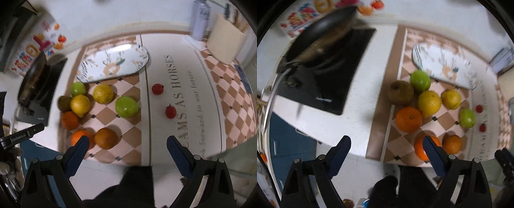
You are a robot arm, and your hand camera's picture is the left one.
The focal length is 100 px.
With the brown kiwi-like fruit located at 64,103 set to zero depth, the empty oval floral tray located at 112,64 sits at 6.1 cm.
Seen from the camera, the checkered mat located at 128,133 lies further off than the spot at pixel 70,170 by about 19.0 cm.
The 3D distance between the empty oval floral tray located at 112,64 and the brown kiwi-like fruit located at 64,103 comes to 21.5 cm.
The spot at pixel 130,160 has a depth from the camera of 22.8 cm.
Measured from the camera, the spot at pixel 181,133 is 22.1 cm away.
